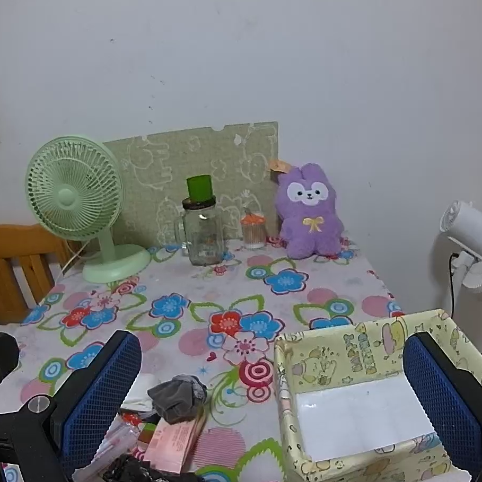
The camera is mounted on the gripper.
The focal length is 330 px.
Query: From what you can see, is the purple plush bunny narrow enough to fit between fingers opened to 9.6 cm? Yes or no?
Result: no
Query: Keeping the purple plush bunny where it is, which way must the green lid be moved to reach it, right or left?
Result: right
